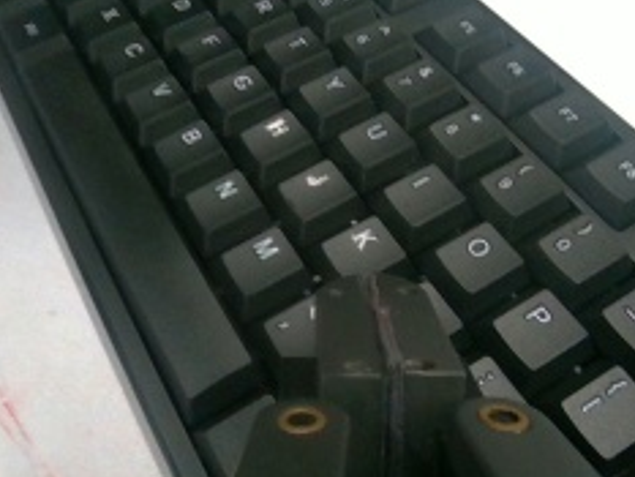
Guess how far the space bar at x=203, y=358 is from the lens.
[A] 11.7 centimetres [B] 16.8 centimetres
[A]
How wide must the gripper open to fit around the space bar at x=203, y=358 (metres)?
0.016 metres
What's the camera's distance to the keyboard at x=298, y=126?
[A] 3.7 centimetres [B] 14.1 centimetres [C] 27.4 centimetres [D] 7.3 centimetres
[B]
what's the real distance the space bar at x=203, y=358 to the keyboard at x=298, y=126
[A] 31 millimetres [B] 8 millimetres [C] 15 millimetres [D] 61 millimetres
[D]
